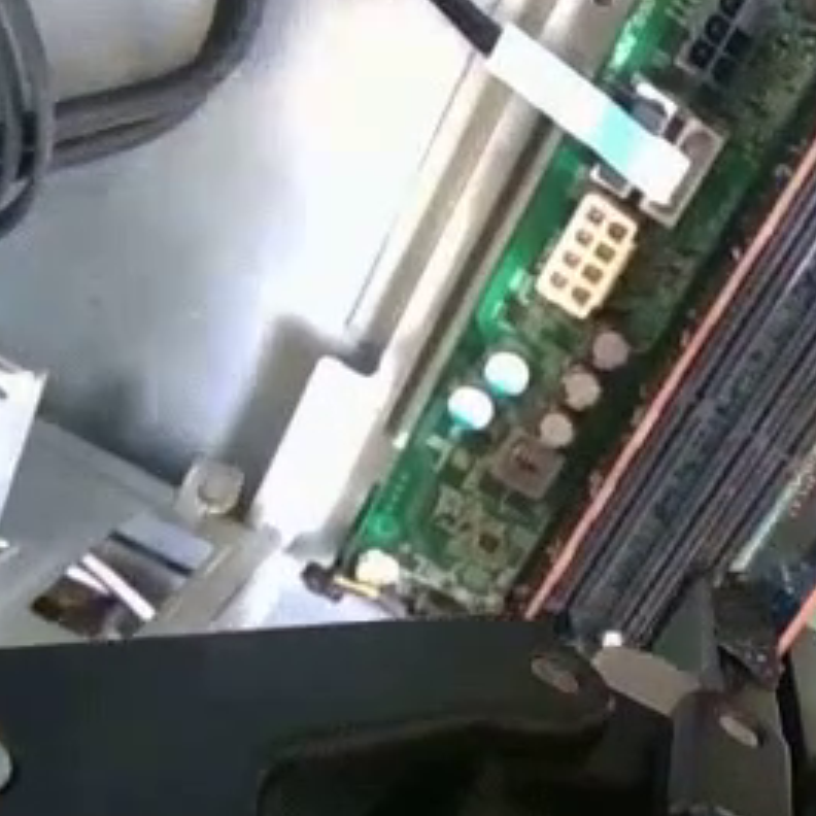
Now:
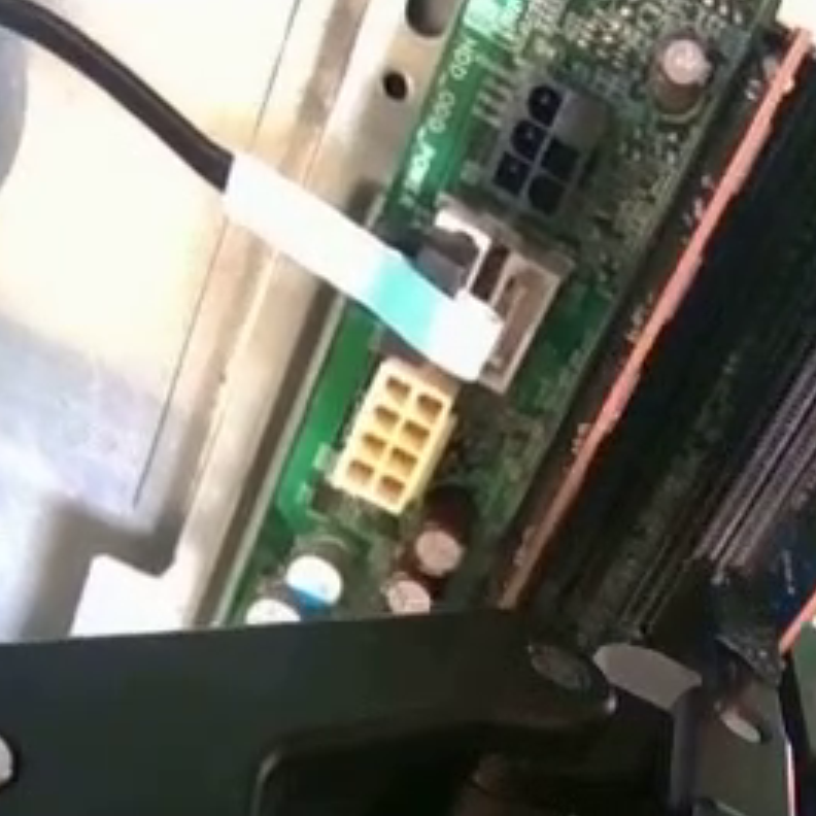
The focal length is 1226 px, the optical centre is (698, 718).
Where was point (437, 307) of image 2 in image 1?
[643, 144]
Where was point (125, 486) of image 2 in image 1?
[342, 307]
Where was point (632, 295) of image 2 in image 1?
[772, 161]
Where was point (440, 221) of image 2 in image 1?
[640, 90]
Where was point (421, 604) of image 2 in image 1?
[588, 394]
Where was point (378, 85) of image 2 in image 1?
out of view
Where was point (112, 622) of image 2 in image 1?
[322, 417]
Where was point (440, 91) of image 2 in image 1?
out of view
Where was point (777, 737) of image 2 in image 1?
on the gripper
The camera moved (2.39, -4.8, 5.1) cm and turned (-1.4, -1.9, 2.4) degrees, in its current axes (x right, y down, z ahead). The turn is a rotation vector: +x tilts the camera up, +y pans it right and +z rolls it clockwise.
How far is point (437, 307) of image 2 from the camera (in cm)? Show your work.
In image 1: (643, 144)
Lens distortion: small
With the camera's turn undone = (643, 144) rotated by (1.4, 1.9, -2.4) degrees = (658, 110)
Shift in x = 658 - 437 = 221 px
Pixels from centre = 658 - 698 = -40 px
Depth = (focal length * move right - pixels from centre * move ahead) / shift = (1226 * 2.39 - (-40) * 5.1) / 221 = (2930.14 - (-204)) / 221 = 3134.14 / 221 = 14.2 cm
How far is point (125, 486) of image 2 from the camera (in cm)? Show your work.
In image 1: (342, 307)
Lens distortion: small
With the camera's turn undone = (342, 307) rotated by (1.4, 1.9, -2.4) degrees = (365, 292)
Shift in x = 365 - 125 = 240 px
Pixels from centre = 365 - 698 = -333 px
Depth = (focal length * move right - pixels from centre * move ahead) / shift = (1226 * 2.39 - (-333) * 5.1) / 240 = (2930.14 - (-1698.3)) / 240 = 4628.44 / 240 = 19.3 cm
